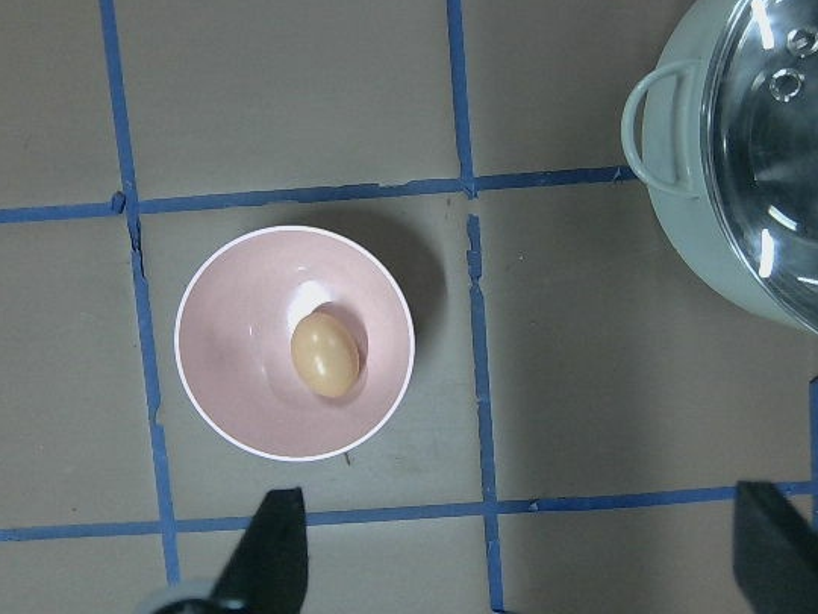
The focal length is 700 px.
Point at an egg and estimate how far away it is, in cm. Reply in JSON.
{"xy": [323, 353], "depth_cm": 46.8}
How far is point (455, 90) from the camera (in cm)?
48.5
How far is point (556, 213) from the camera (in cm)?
49.2
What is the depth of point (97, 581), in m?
0.53
